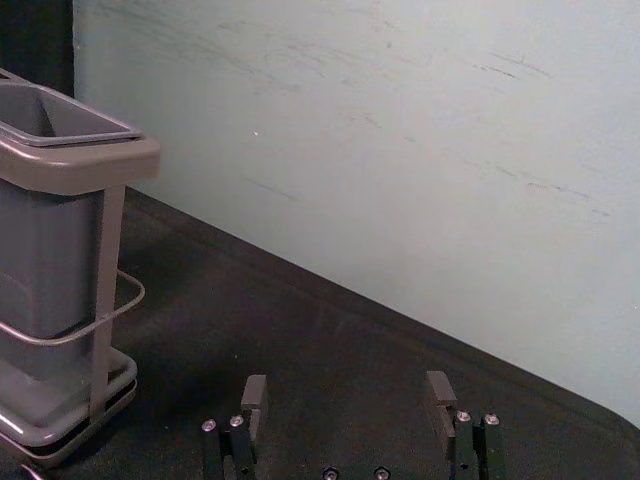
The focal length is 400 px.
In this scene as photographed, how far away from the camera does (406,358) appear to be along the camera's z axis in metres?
0.35

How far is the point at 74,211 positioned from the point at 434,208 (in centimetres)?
59.5

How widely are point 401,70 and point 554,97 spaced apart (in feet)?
0.74

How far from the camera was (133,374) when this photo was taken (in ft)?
0.78

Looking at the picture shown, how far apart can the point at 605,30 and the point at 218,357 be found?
630 mm

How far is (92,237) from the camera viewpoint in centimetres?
16.8

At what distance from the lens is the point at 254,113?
0.71 metres

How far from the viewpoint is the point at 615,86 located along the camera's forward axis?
0.54m

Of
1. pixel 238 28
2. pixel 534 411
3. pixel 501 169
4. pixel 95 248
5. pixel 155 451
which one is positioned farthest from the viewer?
pixel 238 28

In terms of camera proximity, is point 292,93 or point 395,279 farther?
point 395,279

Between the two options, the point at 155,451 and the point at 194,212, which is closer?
the point at 155,451

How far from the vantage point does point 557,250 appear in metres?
0.63

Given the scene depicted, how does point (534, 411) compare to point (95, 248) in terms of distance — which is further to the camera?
point (534, 411)

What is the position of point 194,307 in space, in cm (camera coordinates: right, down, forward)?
(-10.5, 5.6, 33.2)

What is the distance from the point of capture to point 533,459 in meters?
0.30

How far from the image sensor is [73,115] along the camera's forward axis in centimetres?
18.0

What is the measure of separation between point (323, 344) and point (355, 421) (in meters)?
0.07

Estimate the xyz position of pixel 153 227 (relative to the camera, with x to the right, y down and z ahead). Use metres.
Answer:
(-0.176, -0.015, 0.418)

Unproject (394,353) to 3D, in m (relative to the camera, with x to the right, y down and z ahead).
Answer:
(0.068, 0.102, 0.356)

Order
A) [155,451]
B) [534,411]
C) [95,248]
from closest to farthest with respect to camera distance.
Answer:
1. [95,248]
2. [155,451]
3. [534,411]

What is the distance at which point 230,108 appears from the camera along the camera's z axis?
72.2cm

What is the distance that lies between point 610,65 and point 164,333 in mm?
645

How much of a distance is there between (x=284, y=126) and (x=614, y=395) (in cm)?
75.0
